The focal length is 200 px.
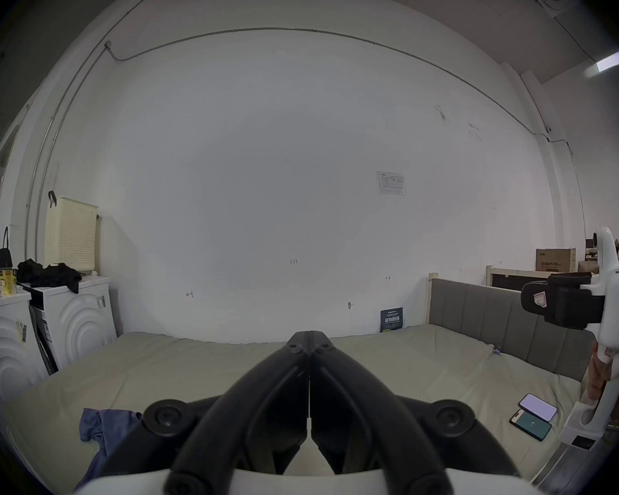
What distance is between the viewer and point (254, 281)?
1121 mm

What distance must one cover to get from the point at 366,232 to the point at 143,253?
1.440 m

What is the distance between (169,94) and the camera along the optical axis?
1.023m

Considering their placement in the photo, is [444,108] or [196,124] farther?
[444,108]

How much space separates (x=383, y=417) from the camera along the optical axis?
0.145 ft

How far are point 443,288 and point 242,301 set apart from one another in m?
1.231

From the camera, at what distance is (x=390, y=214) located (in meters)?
1.258

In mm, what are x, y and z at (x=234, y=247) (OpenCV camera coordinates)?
(-428, 2, 1109)

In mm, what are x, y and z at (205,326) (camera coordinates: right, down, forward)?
(-627, 482, 1065)

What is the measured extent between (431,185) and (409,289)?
805mm

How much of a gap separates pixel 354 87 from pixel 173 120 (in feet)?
4.538

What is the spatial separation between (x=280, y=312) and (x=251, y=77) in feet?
5.470

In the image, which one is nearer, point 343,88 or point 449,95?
point 343,88

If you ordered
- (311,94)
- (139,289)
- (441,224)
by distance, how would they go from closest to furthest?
1. (139,289)
2. (311,94)
3. (441,224)

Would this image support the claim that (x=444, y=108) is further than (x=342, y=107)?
Yes

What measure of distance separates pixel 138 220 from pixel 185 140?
614mm

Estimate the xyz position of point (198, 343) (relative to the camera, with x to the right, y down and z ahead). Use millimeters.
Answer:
(-611, 536, 935)

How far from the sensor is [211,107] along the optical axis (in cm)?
108.4

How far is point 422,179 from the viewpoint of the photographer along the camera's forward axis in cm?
131.0

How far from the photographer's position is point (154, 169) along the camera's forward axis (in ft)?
3.370

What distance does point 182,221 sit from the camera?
1062 mm

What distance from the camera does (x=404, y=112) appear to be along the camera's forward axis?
130.9 centimetres

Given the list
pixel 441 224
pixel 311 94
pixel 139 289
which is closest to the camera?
pixel 139 289
